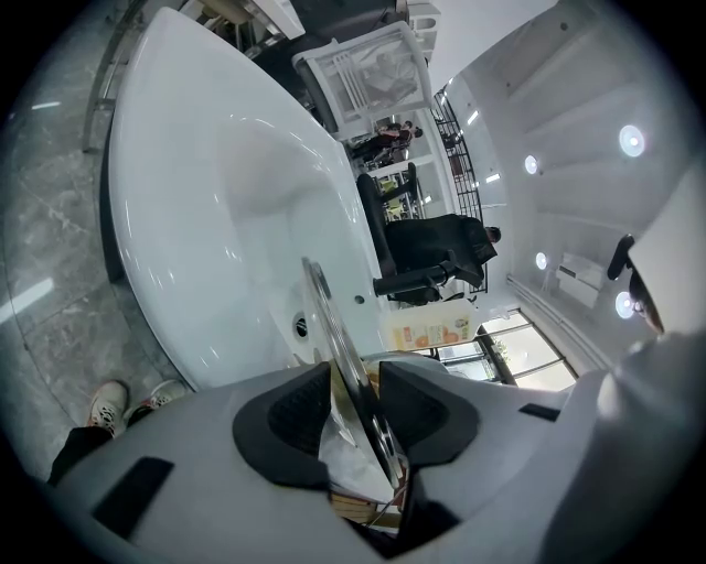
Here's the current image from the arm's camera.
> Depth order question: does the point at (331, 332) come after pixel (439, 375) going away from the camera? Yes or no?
yes
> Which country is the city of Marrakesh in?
Morocco
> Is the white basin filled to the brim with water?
No, it isn't.
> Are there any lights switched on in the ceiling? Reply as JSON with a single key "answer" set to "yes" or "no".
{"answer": "yes"}
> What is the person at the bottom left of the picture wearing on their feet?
They are wearing light-coloured shoes.
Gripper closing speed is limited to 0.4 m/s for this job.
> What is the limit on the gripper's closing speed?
0.4 m/s
